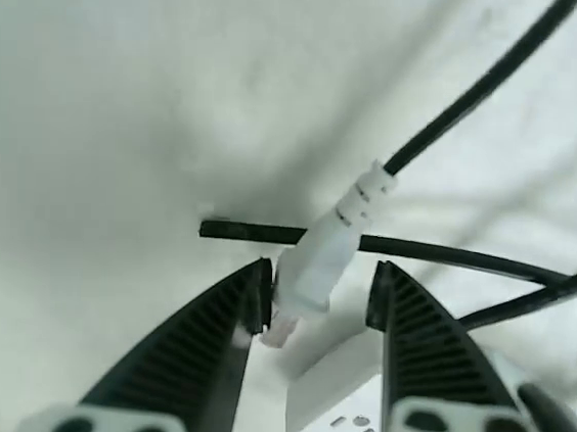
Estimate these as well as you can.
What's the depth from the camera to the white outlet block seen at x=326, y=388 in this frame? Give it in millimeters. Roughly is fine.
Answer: 165 millimeters
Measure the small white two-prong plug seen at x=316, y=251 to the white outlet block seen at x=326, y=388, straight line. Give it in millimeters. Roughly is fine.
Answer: 71 millimeters
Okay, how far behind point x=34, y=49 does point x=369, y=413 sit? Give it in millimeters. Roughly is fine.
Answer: 47 millimeters
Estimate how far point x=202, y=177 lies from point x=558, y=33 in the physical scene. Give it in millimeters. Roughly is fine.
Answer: 97 millimeters
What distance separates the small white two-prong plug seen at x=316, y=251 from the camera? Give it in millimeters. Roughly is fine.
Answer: 117 millimeters
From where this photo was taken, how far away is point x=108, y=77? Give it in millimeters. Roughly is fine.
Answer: 120 millimeters
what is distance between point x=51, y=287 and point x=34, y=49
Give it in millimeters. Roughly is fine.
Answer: 81 millimeters
